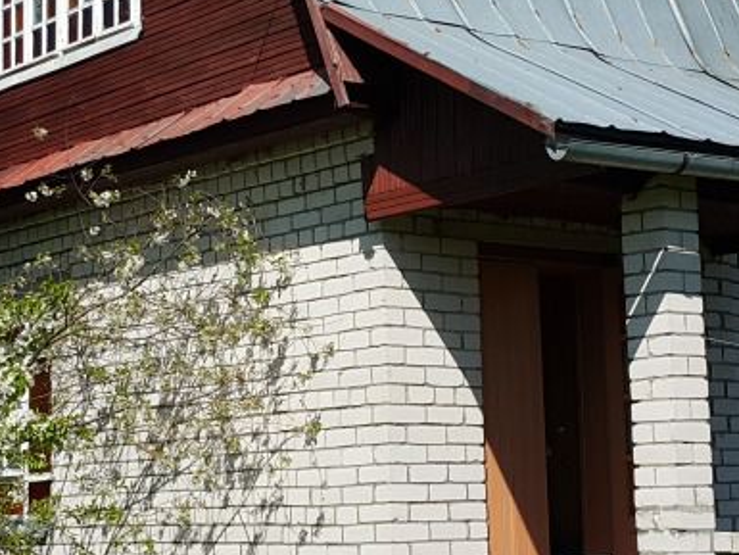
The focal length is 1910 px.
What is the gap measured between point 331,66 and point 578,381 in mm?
2783

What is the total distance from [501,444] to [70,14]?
4139mm

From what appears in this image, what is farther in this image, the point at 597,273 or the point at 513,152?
the point at 597,273

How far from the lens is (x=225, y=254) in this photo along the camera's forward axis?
413 inches

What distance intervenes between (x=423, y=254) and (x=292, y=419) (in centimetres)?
115

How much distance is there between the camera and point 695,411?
336 inches

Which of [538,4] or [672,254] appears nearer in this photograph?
[672,254]

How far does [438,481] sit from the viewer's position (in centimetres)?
945

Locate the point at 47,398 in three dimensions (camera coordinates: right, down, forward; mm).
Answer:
(-2007, 751, 11854)

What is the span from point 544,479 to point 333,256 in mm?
1683

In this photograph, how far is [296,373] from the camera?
9.94 m

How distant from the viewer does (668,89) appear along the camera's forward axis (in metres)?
9.69

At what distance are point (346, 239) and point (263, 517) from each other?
1587mm

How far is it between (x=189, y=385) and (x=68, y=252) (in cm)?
165

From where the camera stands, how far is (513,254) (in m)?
10.2

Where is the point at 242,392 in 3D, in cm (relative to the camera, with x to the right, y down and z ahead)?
(-68, 62, 1024)

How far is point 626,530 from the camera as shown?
1088cm

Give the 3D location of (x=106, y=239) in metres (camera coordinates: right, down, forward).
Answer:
(-1.58, -0.23, 11.46)

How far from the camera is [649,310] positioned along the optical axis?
337 inches

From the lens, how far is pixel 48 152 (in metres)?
11.9

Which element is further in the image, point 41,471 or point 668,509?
point 41,471
